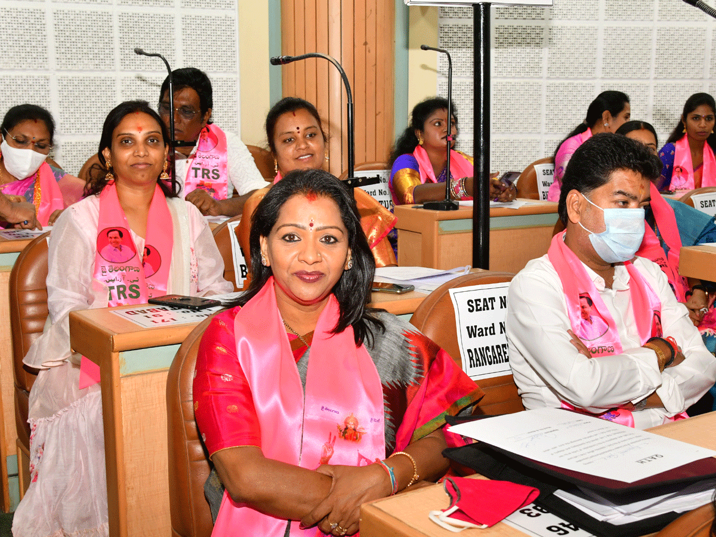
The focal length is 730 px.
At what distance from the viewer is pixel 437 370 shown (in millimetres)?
1561

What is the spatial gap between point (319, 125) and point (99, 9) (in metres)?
2.66

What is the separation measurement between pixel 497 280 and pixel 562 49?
531cm

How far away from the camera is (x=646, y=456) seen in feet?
3.41

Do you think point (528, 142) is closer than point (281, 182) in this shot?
No

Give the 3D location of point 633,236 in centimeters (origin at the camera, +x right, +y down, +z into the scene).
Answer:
(70, -8, 186)

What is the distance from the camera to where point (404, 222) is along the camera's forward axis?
12.7ft

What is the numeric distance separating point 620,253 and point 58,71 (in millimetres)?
4296

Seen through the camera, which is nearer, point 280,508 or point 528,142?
point 280,508

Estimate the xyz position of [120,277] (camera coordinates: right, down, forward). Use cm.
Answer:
(-81, 3, 248)

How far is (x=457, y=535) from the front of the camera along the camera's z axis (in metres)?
0.92

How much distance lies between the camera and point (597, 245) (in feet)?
6.22

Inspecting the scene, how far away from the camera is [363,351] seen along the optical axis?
1.55 m

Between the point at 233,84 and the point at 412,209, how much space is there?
2321 mm

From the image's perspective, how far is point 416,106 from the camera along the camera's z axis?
4902 millimetres

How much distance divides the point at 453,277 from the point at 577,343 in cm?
49

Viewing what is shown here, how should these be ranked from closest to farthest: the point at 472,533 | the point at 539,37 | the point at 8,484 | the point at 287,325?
the point at 472,533, the point at 287,325, the point at 8,484, the point at 539,37

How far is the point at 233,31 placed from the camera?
5.38 meters

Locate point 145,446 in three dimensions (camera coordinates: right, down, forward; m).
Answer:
(-0.51, 0.43, 1.76)

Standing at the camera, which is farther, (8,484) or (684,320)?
(8,484)

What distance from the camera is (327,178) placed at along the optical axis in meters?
1.59

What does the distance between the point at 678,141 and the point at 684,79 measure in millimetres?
1615

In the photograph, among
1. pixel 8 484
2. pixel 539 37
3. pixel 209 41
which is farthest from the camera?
pixel 539 37
